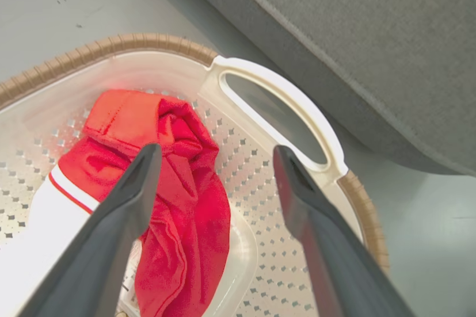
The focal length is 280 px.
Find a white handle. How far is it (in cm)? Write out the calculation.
Position in the image: (227, 65)
Opposite edges: (213, 61), (343, 159)
Size in pixels = √((343 − 213)² + (159 − 61)²) = 163 px
Real size ≈ 10.6 cm
Distance from the camera = focal length × real size / size in pixels = 280 × 10.6 / 163 = 18.2 cm
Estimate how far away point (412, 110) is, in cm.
24.6
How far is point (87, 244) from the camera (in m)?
0.07
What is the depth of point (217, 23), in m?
0.43
